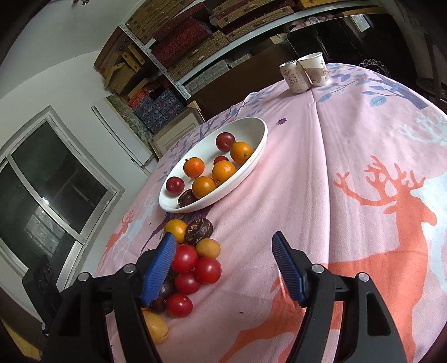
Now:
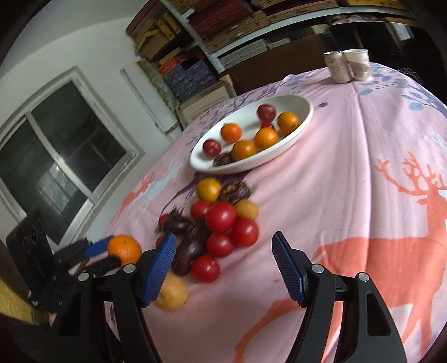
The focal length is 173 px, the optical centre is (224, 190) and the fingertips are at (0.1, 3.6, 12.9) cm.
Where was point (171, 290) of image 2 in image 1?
[152, 325]
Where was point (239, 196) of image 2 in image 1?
[201, 235]
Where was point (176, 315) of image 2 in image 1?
[160, 347]
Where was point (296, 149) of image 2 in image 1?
[255, 176]
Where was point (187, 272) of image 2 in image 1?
[163, 310]
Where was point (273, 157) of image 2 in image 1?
[233, 188]
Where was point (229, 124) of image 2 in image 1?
[191, 159]
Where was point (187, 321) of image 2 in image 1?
[170, 352]
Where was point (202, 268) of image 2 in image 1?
[176, 304]
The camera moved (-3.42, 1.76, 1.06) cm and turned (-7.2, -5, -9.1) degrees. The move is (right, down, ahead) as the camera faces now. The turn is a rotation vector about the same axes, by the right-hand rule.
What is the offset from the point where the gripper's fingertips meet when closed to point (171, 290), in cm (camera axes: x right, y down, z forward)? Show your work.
In image 1: (152, 325)
Lens distortion: too large to triangulate
Estimated depth ≈ 14.5 cm
Right of the camera ≈ -5.3 cm
Down from the camera ≈ 10.0 cm
Offset = (right, down, depth) - fingertips = (-5.3, 10.0, 14.5) - (0.1, 3.6, 12.9) = (-5.4, 6.4, 1.6) cm
Between the fingers? no
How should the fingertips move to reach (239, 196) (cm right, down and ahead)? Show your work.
In image 1: (201, 235)
Lens distortion: small
Corrected for the turn = (201, 235) rotated by (7.2, 5, 9.1) degrees = (212, 209)
Parallax in x = 212 - 239 = -27 px
Pixels from centre = 212 - 224 = -12 px
Depth = (focal length · move right - pixels from centre · move ahead) / parallax = (173 · (-3.42) - (-12) · 1.06) / (-27) = (-591.66 - (-12.72)) / (-27) = -578.94 / (-27) = 21.4 cm
Right of the camera = (x - centre x) · depth / focal length = (239 - 224) · 21.4 / 173 = 1.9 cm
Down from the camera = (y - centre y) · depth / focal length = (196 - 190) · 21.4 / 173 = 0.7 cm
Offset = (right, down, depth) - fingertips = (1.9, 0.7, 21.4) - (0.1, 3.6, 12.9) = (1.8, -2.9, 8.5) cm
Between the fingers? no
